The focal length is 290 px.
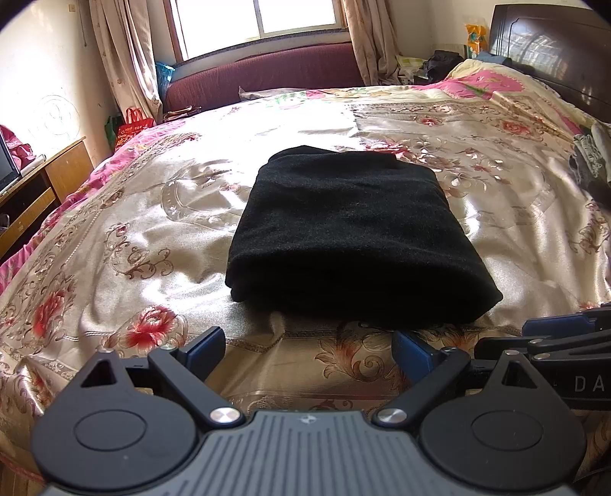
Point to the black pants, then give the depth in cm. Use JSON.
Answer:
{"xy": [351, 229], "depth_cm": 20.6}

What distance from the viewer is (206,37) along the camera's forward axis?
5.622 feet

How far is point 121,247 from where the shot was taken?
34.0 cm

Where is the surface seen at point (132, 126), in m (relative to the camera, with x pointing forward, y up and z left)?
(1.802, 1.153, 1.438)

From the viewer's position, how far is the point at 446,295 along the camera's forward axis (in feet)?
0.522

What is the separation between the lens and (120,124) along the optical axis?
6.035 ft

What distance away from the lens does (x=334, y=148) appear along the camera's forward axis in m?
0.508

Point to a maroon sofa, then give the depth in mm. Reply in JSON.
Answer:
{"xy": [267, 76], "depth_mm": 1813}

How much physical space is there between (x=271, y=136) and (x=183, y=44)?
7.043 ft

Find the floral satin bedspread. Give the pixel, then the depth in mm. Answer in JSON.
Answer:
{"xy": [134, 237], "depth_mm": 353}

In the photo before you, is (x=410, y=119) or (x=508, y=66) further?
(x=508, y=66)

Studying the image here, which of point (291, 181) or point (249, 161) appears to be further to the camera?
point (249, 161)

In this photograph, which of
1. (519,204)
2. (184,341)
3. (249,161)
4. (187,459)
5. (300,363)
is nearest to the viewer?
(187,459)

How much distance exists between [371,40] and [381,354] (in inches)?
94.41

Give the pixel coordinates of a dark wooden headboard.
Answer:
(554, 46)

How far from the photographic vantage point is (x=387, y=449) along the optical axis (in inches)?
1.94

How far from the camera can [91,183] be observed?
67.6cm

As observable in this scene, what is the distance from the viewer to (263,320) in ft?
0.700

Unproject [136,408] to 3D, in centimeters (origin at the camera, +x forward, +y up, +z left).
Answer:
(5.6, -3.6, 4.4)

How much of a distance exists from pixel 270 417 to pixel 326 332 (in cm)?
12.9

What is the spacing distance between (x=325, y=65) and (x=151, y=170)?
1886 mm
